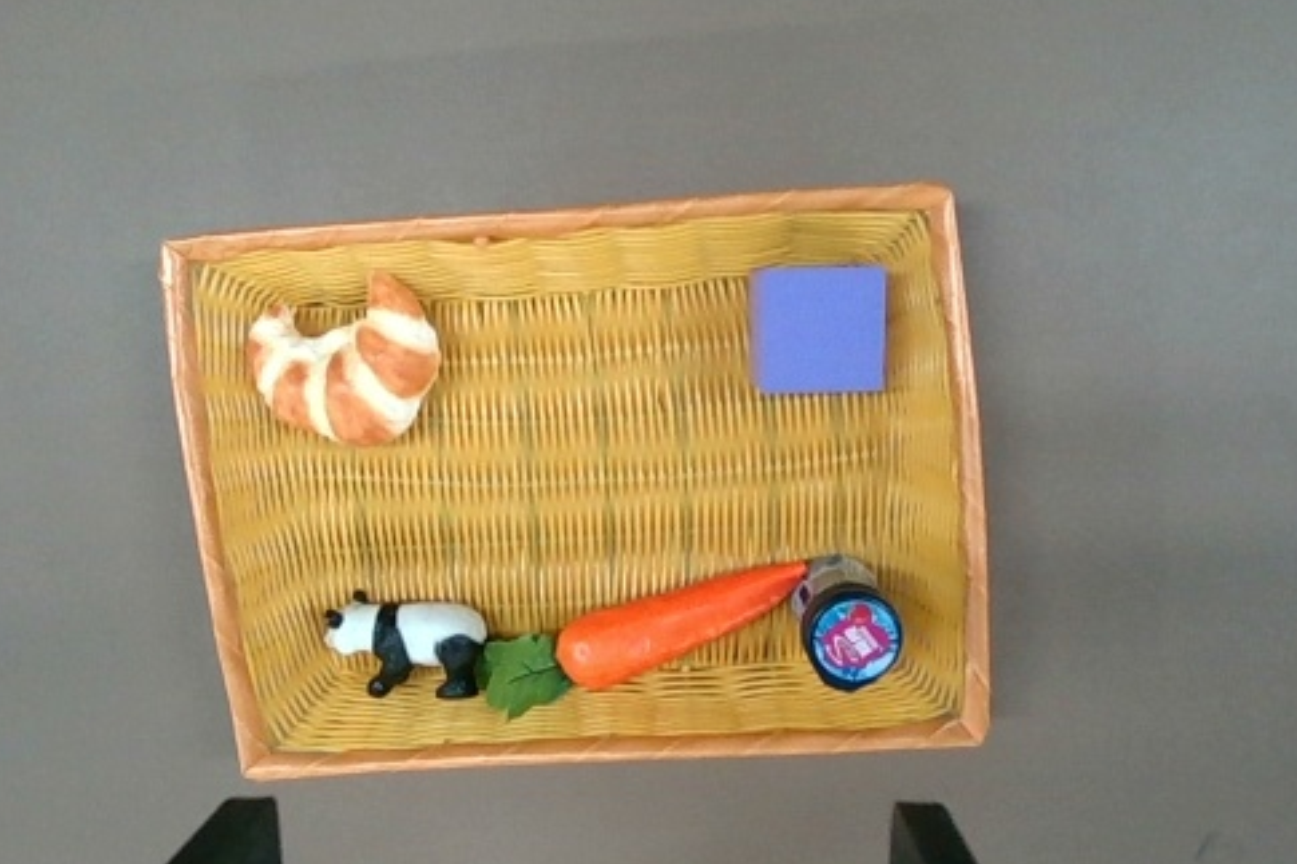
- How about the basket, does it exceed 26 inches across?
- no
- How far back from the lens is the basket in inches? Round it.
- 23 inches
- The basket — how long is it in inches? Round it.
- 16 inches
